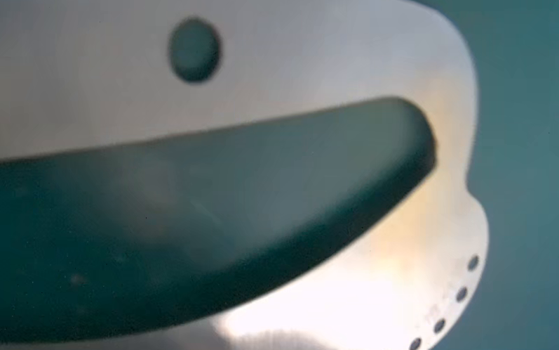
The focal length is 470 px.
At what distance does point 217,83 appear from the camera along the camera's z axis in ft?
0.24

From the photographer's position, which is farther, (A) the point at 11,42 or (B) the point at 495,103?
(B) the point at 495,103

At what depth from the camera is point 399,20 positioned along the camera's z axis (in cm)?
8.8

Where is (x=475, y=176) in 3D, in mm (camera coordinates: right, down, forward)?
(47, 2, 121)

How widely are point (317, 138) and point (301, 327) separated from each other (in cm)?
4.1

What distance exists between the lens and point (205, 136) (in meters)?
0.08

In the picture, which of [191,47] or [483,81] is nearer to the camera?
[191,47]

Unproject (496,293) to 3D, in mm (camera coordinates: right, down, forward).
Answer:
(70, 37, 154)

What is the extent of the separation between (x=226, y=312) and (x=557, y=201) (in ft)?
0.36

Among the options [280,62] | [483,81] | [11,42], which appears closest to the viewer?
[11,42]

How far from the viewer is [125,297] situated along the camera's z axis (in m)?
0.08

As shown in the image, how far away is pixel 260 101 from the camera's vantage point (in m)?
0.08

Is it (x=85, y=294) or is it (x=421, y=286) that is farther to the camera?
(x=421, y=286)

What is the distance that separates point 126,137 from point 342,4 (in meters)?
0.04

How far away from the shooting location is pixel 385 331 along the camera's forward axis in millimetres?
123

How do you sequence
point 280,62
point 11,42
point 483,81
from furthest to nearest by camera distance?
point 483,81 > point 280,62 > point 11,42

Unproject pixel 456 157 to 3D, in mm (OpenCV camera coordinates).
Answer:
(39, -2, 112)

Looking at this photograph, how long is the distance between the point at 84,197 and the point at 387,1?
5.8cm

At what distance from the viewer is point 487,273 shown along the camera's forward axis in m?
0.14

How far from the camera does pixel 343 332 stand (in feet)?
0.37

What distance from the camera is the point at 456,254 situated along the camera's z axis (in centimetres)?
12.7

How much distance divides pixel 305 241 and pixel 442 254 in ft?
0.15

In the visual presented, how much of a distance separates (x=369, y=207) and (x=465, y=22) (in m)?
0.04
